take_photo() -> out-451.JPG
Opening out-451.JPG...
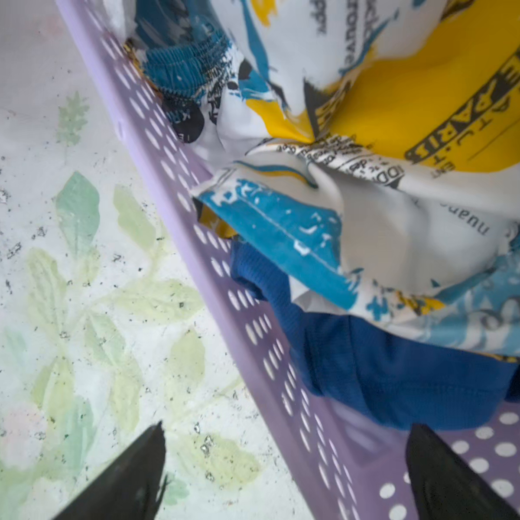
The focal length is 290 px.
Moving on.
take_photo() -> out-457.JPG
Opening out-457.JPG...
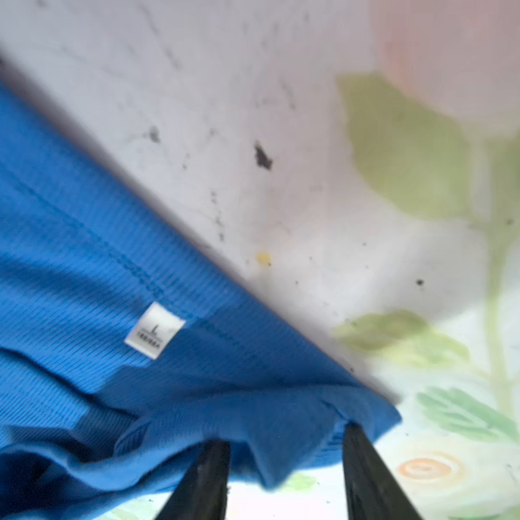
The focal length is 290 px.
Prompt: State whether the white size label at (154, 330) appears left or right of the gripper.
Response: Left

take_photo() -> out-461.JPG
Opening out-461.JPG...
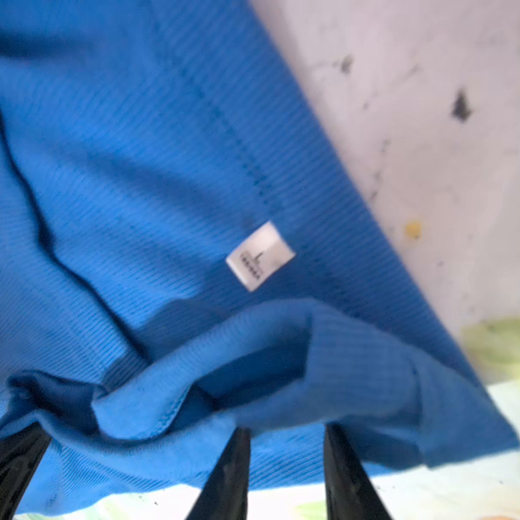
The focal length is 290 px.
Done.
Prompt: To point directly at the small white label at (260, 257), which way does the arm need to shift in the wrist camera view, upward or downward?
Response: Up

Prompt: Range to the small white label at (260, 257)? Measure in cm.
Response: Approximately 8.2 centimetres

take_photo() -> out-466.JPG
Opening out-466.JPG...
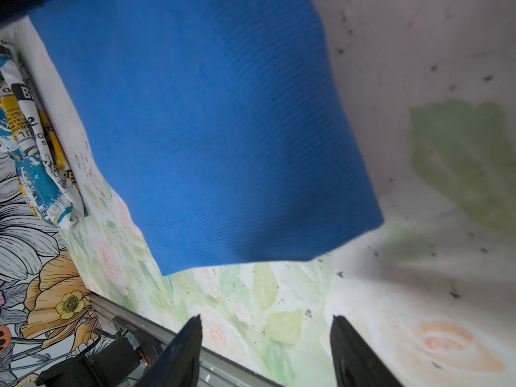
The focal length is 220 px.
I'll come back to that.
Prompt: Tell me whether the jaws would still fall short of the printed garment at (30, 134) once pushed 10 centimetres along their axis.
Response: Yes

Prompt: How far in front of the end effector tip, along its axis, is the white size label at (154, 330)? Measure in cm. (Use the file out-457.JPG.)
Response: Approximately 2.0 centimetres

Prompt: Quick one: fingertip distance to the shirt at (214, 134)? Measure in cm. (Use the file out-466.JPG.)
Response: Approximately 8.1 centimetres

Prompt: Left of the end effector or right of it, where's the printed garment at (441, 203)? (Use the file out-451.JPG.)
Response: Right

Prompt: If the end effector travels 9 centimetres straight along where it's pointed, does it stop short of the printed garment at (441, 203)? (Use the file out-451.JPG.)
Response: No

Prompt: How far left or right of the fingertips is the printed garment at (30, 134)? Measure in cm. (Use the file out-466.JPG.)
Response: 32.0 centimetres to the left

